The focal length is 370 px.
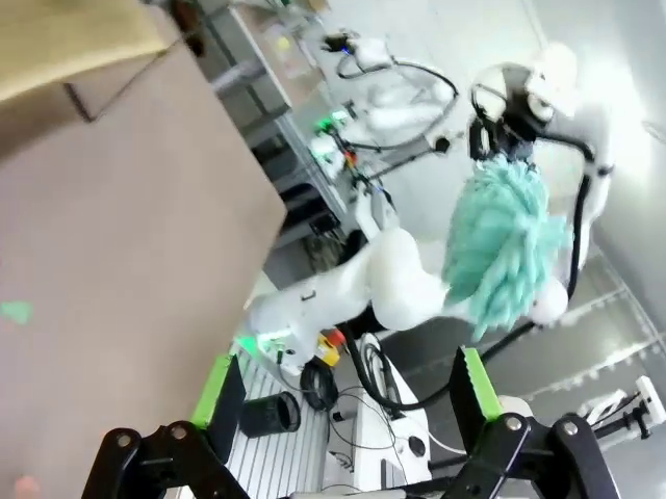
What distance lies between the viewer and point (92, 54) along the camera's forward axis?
269 millimetres

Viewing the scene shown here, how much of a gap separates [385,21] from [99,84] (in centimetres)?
296.9

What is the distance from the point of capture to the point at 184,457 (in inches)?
3.23

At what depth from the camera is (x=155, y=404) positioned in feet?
1.29

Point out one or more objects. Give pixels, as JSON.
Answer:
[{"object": "duster", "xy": [500, 244]}]

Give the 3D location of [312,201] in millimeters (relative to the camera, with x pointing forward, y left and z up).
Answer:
(2087, 156, 380)

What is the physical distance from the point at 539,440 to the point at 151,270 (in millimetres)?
513

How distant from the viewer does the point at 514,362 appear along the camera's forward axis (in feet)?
8.11

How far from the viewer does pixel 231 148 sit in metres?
0.88

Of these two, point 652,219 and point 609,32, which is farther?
point 652,219

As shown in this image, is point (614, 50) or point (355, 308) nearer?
point (355, 308)

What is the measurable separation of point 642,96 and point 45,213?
2743mm

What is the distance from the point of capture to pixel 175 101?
708 millimetres

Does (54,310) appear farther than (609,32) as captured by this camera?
No

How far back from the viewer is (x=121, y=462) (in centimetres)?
7.5

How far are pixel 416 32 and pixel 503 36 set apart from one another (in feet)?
2.56

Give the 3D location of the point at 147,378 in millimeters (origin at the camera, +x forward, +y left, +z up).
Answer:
(400, 233, -133)

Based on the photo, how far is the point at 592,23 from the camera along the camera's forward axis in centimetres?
172.4
